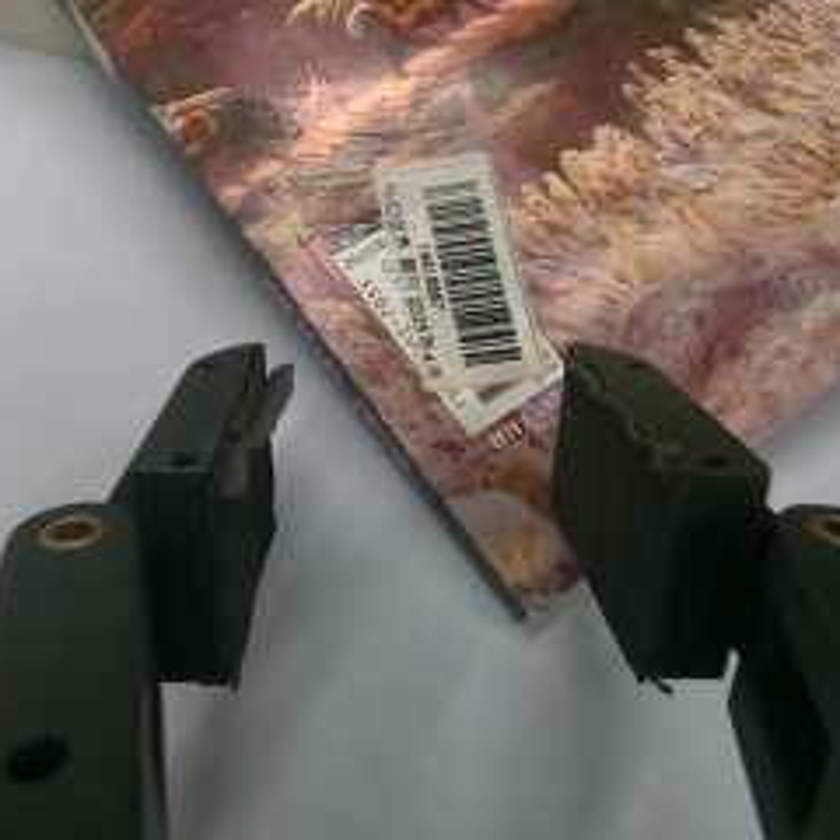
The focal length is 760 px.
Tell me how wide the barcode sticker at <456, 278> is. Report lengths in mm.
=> 17mm
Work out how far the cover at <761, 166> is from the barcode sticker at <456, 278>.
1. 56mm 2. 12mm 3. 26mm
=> 1
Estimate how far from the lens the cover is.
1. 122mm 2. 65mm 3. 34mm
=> 1
